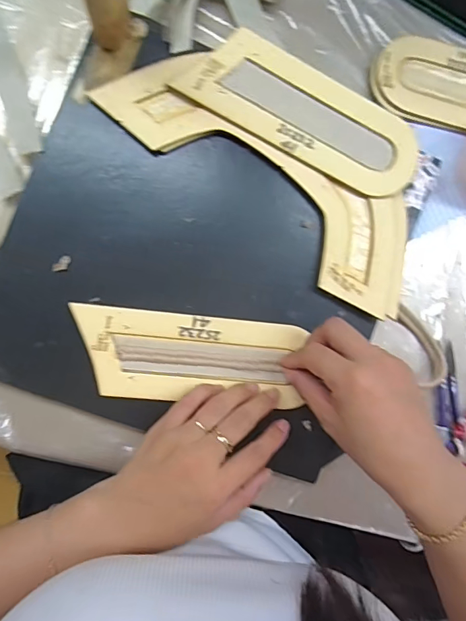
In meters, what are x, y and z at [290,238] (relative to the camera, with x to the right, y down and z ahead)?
(0.047, -0.059, 0.344)

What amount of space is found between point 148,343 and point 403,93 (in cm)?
31.1

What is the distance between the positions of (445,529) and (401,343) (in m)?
0.160

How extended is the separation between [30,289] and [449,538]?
1.118ft

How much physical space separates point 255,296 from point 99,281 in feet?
0.410

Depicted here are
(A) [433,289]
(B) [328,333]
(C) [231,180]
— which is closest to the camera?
(B) [328,333]

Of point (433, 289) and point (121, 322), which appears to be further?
point (433, 289)

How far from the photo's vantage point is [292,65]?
33.4 centimetres

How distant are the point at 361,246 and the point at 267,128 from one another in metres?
0.122

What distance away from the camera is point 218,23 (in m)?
0.353

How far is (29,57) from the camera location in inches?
13.31

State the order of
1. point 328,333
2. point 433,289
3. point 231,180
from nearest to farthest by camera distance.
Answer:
point 328,333, point 231,180, point 433,289

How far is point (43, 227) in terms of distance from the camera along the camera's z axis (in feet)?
1.070

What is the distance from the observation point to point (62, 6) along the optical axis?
33.9 centimetres

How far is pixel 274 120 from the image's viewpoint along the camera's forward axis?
13.11 inches

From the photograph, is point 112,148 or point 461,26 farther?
point 461,26

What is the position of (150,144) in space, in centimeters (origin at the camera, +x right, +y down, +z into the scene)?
(-6.5, -12.9, 32.8)

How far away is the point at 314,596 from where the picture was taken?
22.3 centimetres

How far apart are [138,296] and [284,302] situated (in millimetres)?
119

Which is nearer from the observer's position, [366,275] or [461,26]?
[366,275]

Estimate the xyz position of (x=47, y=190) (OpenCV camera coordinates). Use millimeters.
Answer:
(-144, -93, 325)

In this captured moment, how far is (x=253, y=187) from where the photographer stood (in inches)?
13.34

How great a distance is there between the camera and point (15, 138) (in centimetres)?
33.7
